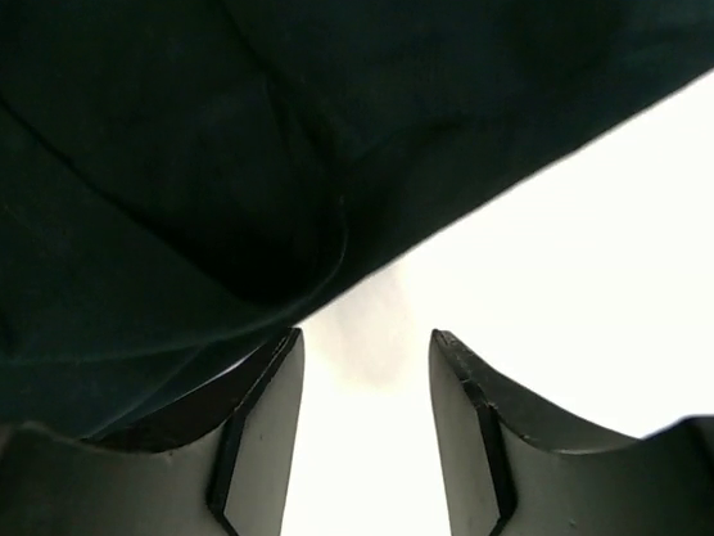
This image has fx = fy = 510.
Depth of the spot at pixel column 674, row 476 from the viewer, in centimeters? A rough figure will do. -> 4
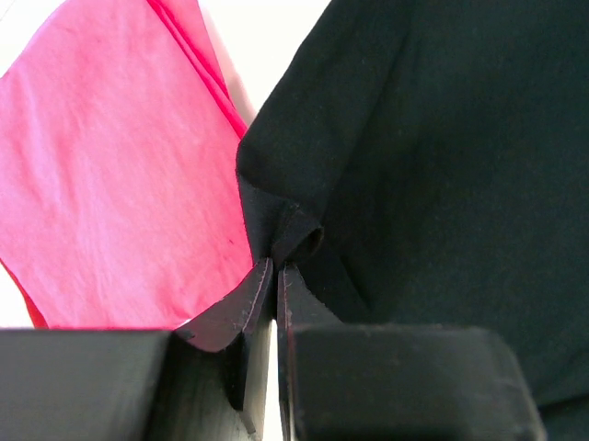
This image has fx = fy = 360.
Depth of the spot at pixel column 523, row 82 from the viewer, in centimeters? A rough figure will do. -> 21
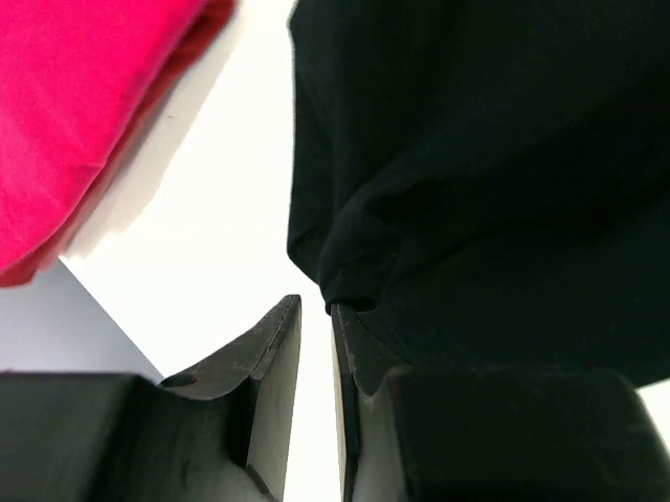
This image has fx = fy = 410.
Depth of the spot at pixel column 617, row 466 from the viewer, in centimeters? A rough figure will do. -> 3
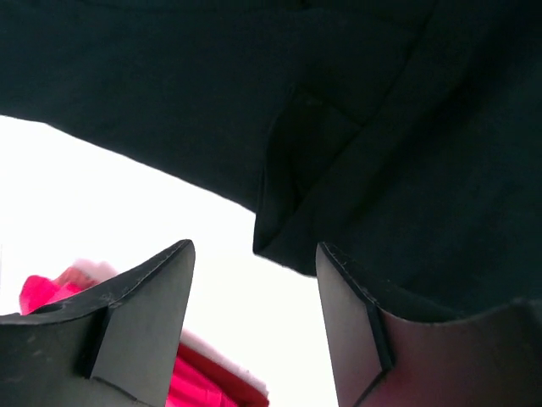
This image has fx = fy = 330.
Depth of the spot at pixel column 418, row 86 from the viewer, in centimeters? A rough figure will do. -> 18
